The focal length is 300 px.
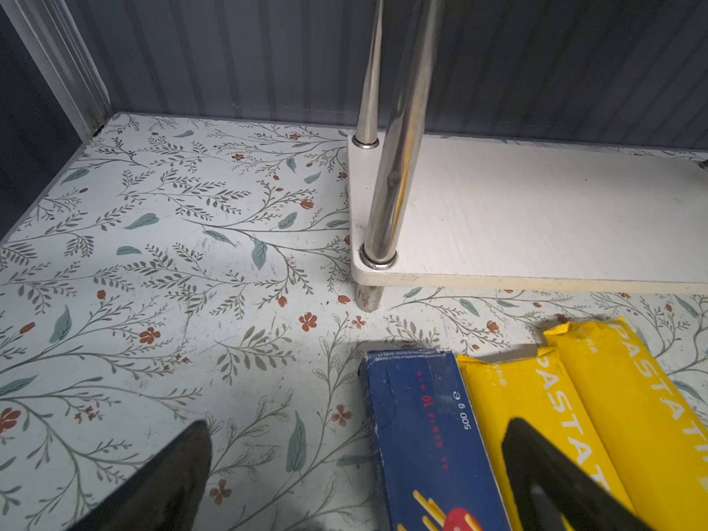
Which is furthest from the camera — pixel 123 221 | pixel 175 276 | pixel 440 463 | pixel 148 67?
pixel 148 67

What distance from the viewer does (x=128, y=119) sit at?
43.1cm

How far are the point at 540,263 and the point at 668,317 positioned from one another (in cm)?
19.6

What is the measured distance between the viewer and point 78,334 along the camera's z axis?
0.786ft

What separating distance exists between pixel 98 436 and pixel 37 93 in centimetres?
43.8

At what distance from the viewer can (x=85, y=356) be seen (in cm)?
23.0

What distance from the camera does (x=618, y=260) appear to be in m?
0.261

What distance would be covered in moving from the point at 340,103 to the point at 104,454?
0.500 meters

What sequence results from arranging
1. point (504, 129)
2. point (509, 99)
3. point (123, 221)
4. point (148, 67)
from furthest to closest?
point (504, 129) → point (509, 99) → point (148, 67) → point (123, 221)

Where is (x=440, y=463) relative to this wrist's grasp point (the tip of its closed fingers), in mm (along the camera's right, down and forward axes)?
(51, 59, 82)

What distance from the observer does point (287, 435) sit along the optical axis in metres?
0.211

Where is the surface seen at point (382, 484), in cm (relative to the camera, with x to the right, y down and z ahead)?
(1.7, 12.0, 17.4)

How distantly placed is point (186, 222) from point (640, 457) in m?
0.431

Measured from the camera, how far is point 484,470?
18.0cm

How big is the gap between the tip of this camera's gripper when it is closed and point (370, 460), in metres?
0.137

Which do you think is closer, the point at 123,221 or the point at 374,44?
the point at 374,44

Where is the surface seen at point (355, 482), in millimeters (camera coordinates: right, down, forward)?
(1, 136, 199)

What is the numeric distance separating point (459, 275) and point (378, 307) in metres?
0.083

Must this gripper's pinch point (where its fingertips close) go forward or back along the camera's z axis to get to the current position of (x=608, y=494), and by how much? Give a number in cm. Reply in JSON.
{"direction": "back", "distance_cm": 3.0}

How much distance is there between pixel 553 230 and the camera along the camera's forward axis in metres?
0.277

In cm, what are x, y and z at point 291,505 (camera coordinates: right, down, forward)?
(-3.9, 14.2, 18.8)

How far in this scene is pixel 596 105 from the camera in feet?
1.743

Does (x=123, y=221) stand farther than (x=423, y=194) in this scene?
Yes

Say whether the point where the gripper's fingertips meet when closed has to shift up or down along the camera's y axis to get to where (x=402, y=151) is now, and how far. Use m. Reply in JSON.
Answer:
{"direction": "up", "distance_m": 0.110}

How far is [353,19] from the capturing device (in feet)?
1.373

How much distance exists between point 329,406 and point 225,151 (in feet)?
1.128

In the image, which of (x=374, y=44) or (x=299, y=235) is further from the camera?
(x=299, y=235)
